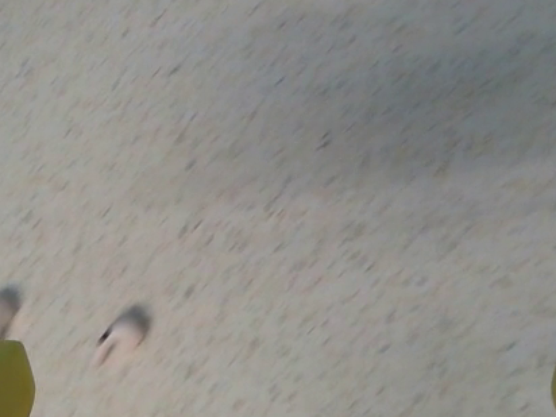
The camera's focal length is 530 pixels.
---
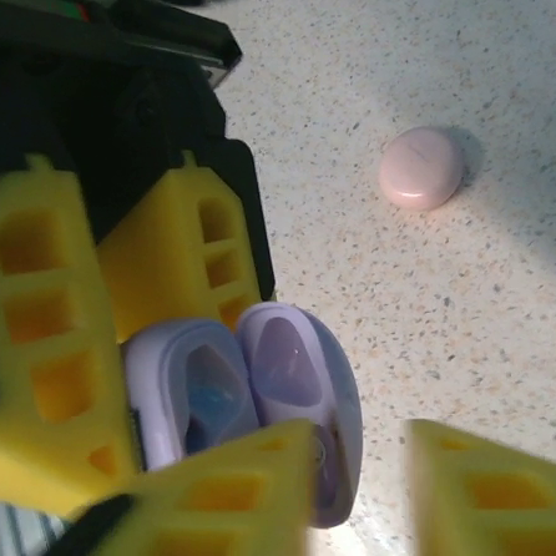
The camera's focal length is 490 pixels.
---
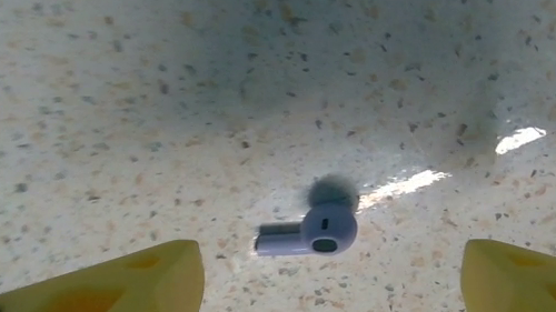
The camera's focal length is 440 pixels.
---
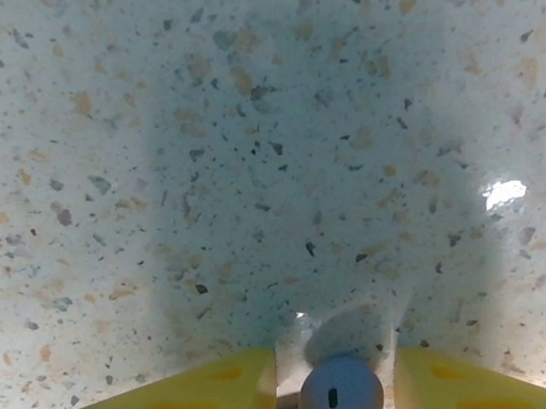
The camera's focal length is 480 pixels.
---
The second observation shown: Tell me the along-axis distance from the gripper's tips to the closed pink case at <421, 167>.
19.5 cm.
